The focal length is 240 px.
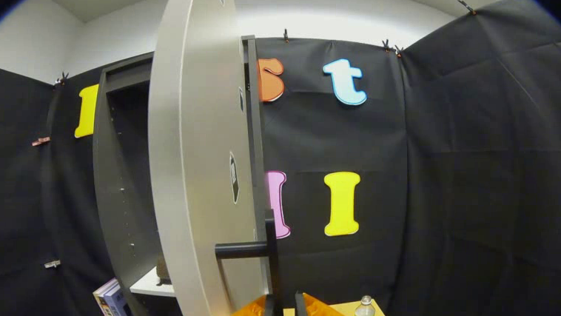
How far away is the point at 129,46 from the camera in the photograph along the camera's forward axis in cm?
89.9

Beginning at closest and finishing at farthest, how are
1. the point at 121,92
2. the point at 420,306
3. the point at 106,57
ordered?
1. the point at 121,92
2. the point at 420,306
3. the point at 106,57

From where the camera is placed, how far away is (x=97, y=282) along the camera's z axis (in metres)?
0.739

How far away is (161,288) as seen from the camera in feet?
1.451

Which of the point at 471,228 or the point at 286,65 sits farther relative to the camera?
the point at 286,65

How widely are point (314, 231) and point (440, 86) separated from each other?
2.773ft

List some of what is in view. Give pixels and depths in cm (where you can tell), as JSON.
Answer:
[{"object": "dark shoe cabinet", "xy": [118, 173], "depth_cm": 49.8}, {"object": "white shelf", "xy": [150, 285], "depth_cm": 45.1}, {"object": "black handle", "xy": [271, 246]}, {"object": "green label", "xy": [364, 314], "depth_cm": 46.5}]

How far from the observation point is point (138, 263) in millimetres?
492

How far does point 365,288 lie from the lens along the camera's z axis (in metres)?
0.878

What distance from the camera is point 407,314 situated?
2.559ft

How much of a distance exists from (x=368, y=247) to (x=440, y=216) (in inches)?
13.21

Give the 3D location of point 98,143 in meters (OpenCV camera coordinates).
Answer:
(-0.395, -0.056, 0.423)

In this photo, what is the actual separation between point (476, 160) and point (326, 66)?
2.337 ft

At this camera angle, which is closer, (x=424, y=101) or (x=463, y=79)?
(x=463, y=79)

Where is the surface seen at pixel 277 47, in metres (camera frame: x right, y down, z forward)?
(-0.015, -0.545, 0.939)

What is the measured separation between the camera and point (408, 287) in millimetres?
825

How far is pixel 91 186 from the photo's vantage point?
796 mm

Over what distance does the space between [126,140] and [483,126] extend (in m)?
1.090
